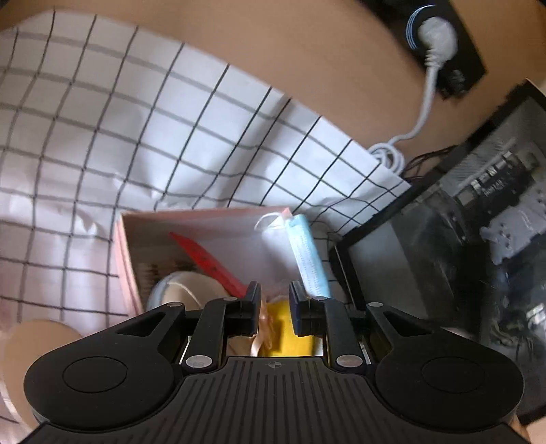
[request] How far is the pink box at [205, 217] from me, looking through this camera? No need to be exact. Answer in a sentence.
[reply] The distance from the camera to the pink box at [205, 217] is 25 centimeters.
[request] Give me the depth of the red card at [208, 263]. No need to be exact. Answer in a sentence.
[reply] Relative to the camera, the red card at [208, 263] sits at a depth of 25 centimeters.
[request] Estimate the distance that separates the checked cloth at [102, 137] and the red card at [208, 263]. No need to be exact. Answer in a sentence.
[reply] The direct distance between the checked cloth at [102, 137] and the red card at [208, 263] works out to 16 centimeters.
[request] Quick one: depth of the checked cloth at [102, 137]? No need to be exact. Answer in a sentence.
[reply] The checked cloth at [102, 137] lies at roughly 17 centimeters from the camera.
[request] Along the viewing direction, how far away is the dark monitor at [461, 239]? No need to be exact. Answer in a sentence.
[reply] In camera coordinates, the dark monitor at [461, 239] has a depth of 29 centimeters.
